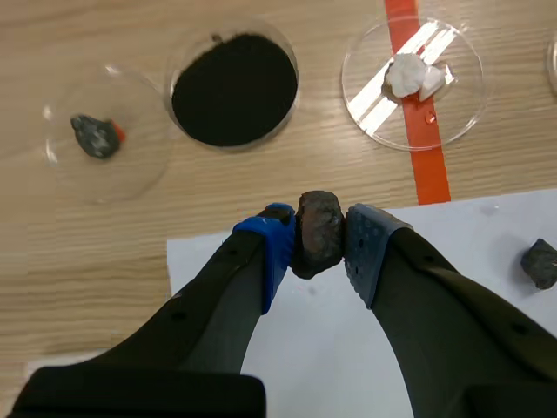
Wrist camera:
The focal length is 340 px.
Please verify whether the lens is less than 10 cm from the surface at (432, 194).
no
Estimate the distance between the camera and the table at (70, 253).
22.6 cm
What depth would a depth sensor at the camera report for the surface at (218, 351)?
8.3 cm
Identify whichever of the surface at (42, 14) and the small black mineral at (541, 262) lies farther from the camera.
the surface at (42, 14)
